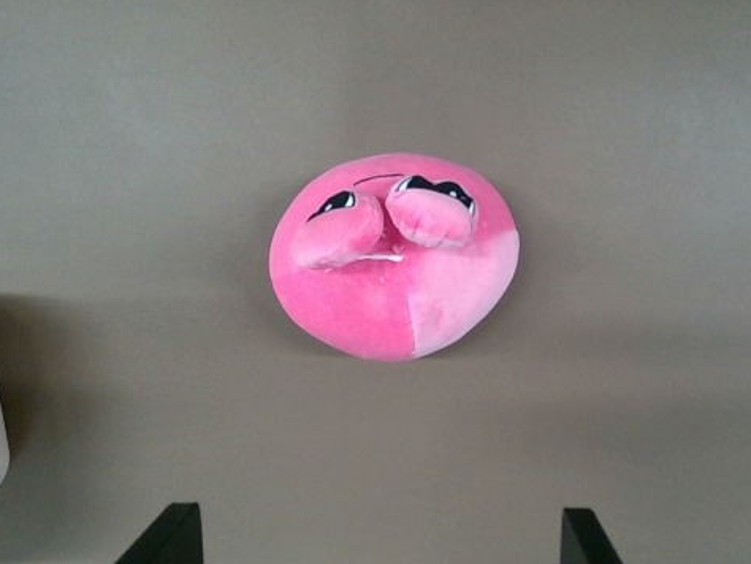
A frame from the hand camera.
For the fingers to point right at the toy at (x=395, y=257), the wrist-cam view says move up.
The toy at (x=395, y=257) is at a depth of 388 millimetres.
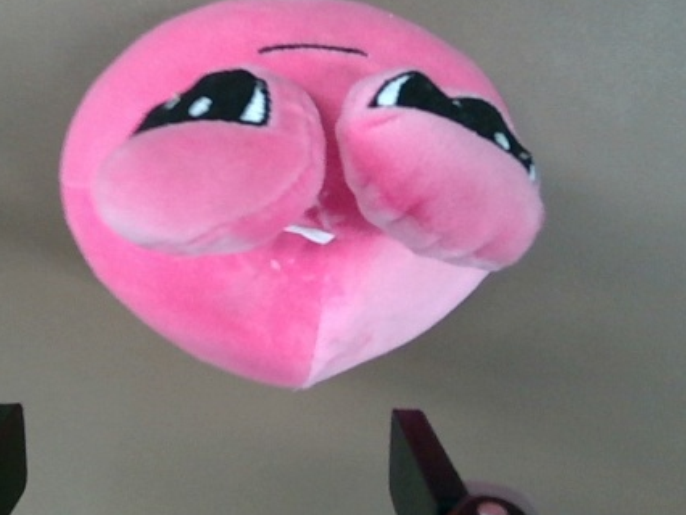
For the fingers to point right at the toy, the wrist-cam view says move up.
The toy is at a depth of 139 millimetres.
